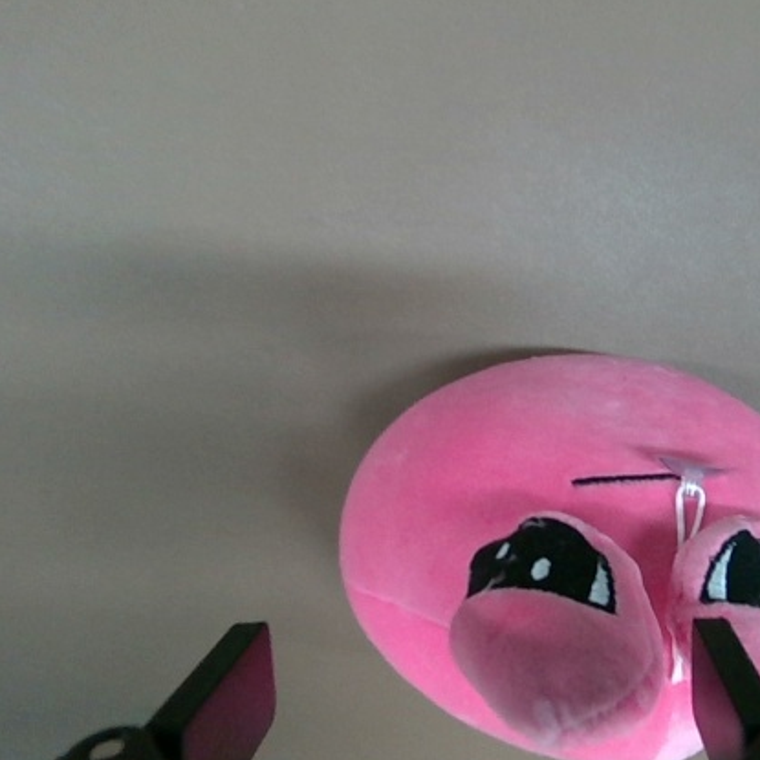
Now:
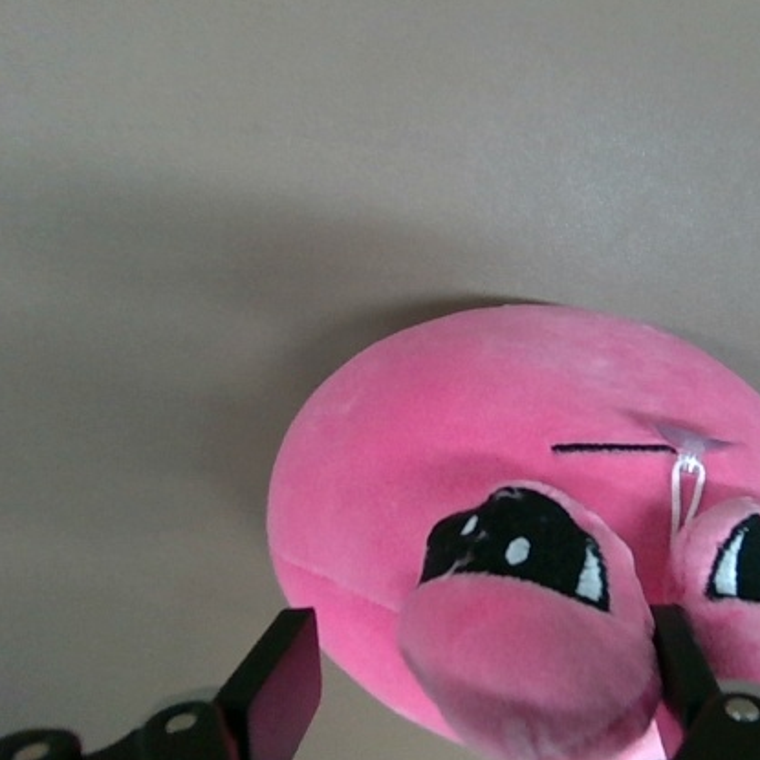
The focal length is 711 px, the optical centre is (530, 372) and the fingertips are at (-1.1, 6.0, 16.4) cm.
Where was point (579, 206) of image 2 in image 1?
[595, 260]
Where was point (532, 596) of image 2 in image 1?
[551, 603]
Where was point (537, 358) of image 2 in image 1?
[558, 404]
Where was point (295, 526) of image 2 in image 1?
[364, 561]
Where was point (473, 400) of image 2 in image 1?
[504, 445]
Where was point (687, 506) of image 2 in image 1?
[690, 525]
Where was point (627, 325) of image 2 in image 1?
[640, 367]
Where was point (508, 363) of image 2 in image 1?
[533, 411]
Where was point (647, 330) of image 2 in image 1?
[658, 371]
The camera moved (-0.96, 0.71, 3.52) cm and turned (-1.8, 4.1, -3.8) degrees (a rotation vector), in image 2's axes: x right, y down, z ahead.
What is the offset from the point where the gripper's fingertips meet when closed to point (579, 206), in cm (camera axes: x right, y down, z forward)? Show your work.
In image 1: (595, 260)
Lens distortion: small
Without the rotation = (595, 260) rotated by (1.8, -4.1, 3.8) degrees = (552, 240)
Shift in y = 240 - 206 = 34 px
Pixels from centre = 240 - 372 = -132 px
Depth = (focal length × move down - pixels from centre × move ahead) / shift = (711 × 0.71 - (-132) × 3.52) / 34 = (504.81 - (-464.64)) / 34 = 969.45 / 34 = 28.5 cm
Right of the camera = (x - centre x) × depth / focal length = (579 - 530) × 28.5 / 711 = 2.0 cm
Down from the camera = (y - centre y) × depth / focal length = (206 - 372) × 28.5 / 711 = -6.7 cm
Offset = (right, down, depth) - fingertips = (2.0, -6.7, 28.5) - (-1.1, 6.0, 16.4) = (3.1, -12.7, 12.1) cm
Would the fingertips close on that exact spot? no
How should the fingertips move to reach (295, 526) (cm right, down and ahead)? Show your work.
In image 1: (364, 561)
Lens distortion: small
Without the rotation = (364, 561) rotated by (1.8, -4.1, 3.8) degrees = (299, 528)
Shift in x = 299 - 295 = 4 px, too small to triangulate
Depth ≈ 22.6 cm
Right of the camera = (x - centre x) × depth / focal length = (295 - 530) × 22.6 / 711 = -7.5 cm
Down from the camera = (y - centre y) × depth / focal length = (526 - 372) × 22.6 / 711 = 4.9 cm
Offset = (right, down, depth) - fingertips = (-7.5, 4.9, 22.6) - (-1.1, 6.0, 16.4) = (-6.4, -1.1, 6.2) cm
Would the fingertips close on that exact spot? no
